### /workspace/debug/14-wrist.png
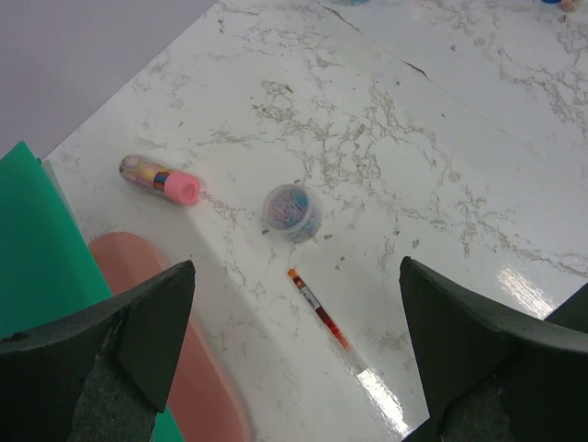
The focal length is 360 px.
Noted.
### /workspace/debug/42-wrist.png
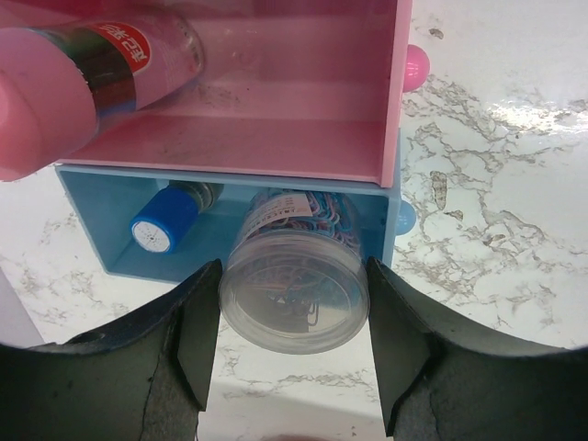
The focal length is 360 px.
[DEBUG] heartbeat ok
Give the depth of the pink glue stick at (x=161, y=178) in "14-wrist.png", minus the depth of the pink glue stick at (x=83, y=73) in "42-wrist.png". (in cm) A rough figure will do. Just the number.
38
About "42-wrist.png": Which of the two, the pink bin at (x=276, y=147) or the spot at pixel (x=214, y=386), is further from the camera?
spot at pixel (x=214, y=386)
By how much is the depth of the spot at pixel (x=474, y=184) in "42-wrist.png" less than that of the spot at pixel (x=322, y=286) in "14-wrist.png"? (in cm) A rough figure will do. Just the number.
22
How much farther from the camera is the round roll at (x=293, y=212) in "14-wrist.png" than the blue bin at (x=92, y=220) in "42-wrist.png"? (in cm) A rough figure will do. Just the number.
22
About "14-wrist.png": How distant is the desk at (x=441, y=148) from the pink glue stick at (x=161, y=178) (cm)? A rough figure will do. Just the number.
38
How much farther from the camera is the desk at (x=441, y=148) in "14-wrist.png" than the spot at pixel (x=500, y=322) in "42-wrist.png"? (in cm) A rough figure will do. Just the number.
18
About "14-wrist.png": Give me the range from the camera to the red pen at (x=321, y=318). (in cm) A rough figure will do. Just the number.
42
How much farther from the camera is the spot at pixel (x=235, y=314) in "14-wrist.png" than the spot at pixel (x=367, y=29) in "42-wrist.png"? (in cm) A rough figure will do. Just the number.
27
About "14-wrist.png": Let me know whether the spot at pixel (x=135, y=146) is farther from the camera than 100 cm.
Nope
